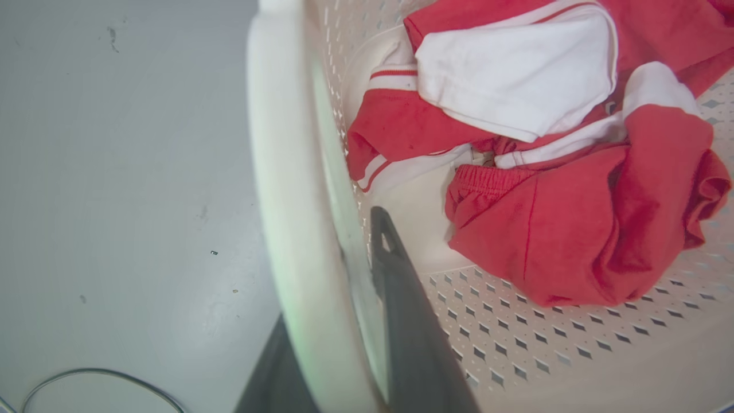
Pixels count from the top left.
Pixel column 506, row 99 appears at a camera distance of 173 mm.
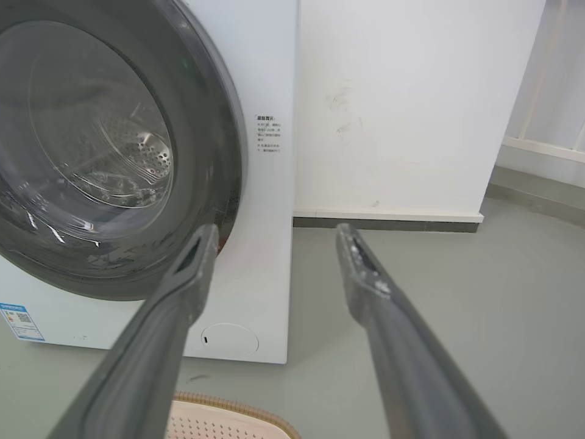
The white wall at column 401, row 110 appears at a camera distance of 935 mm.
